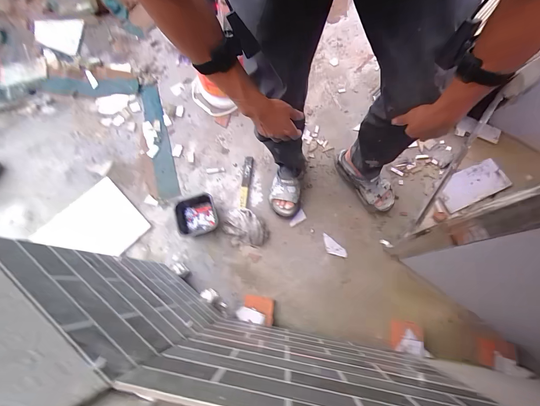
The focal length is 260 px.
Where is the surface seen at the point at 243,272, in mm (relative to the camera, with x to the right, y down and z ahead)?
(-100, 271, 1022)

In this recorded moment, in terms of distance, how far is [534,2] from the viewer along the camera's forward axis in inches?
11.79

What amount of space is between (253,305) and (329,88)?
103.7 centimetres

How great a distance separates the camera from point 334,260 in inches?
40.20

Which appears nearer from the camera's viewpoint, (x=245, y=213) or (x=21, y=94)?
(x=245, y=213)

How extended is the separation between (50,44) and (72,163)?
0.698m

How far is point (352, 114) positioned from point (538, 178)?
84.8cm

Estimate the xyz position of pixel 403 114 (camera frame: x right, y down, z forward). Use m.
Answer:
(0.299, -0.195, 0.573)

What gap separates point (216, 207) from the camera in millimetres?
1083

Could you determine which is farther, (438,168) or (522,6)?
(438,168)

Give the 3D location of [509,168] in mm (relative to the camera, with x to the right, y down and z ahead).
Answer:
(1104, -155, 1172)

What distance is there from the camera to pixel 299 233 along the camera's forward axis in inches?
42.10

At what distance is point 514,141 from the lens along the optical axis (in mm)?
1172

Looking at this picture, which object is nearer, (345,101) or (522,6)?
(522,6)

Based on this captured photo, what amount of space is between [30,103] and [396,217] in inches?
66.13

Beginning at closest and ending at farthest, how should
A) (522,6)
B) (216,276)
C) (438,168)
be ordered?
(522,6) < (216,276) < (438,168)

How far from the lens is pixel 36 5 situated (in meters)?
1.379

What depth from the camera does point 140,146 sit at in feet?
3.824

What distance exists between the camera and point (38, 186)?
1.078 metres

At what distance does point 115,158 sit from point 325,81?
40.66 inches

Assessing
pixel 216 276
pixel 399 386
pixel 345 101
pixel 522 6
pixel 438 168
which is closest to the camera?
pixel 522 6

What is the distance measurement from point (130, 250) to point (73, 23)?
122.3 centimetres

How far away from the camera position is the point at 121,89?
49.27 inches
